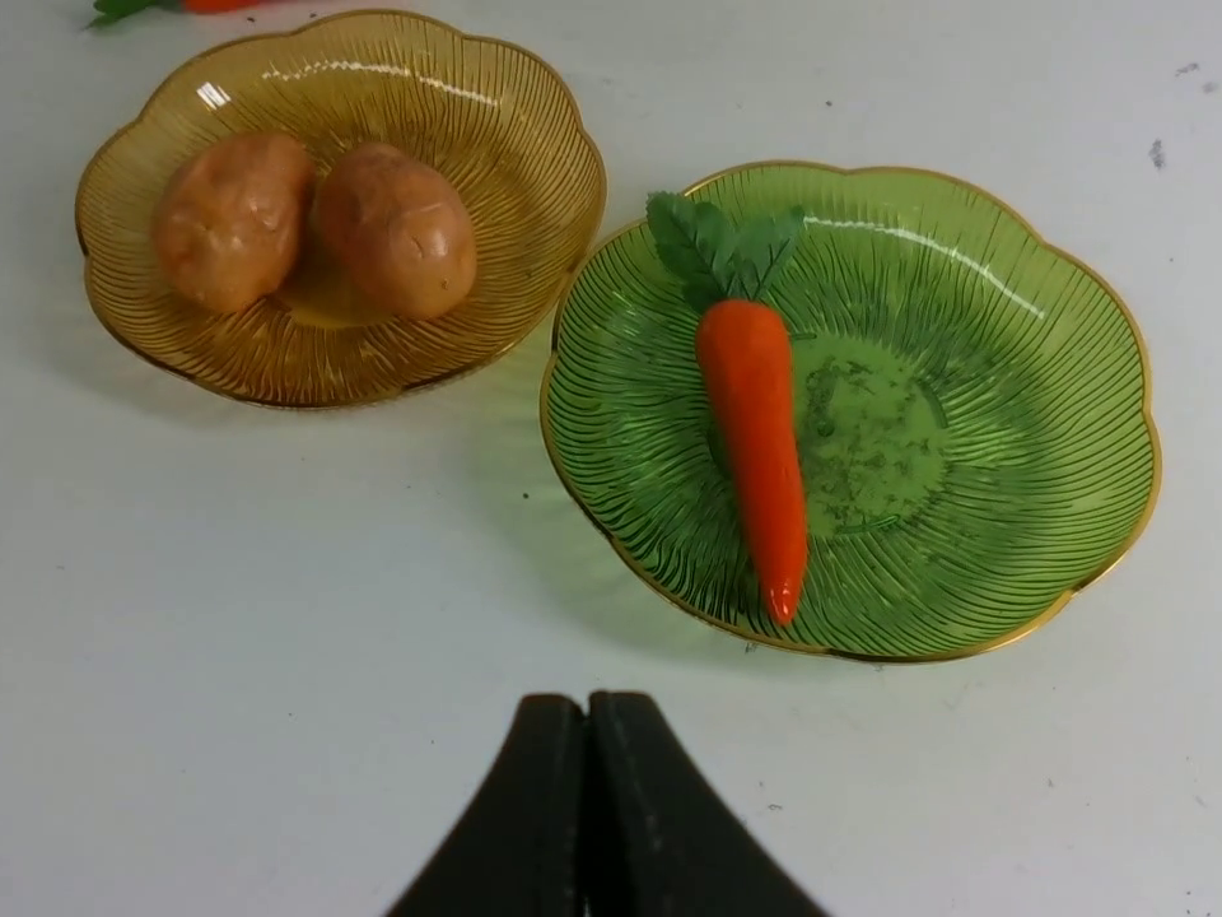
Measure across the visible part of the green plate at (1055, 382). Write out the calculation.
True size ≈ 24.6 cm
Edge pixels: (541, 394), (1155, 429)
Size in the image = √((1155 − 541)² + (429 − 394)²) = 615 px
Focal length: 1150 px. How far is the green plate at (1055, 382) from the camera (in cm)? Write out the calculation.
Distance = focal length × true size ÷ size in the image = 1150 × 24.6 ÷ 615 = 46.0 cm
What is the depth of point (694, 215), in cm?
52.3
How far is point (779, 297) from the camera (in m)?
0.547
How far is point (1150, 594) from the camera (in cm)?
46.9
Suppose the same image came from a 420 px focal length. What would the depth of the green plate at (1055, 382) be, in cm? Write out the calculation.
Distance = focal length × true size ÷ size in the image = 420 × 24.6 ÷ 615 = 16.8 cm
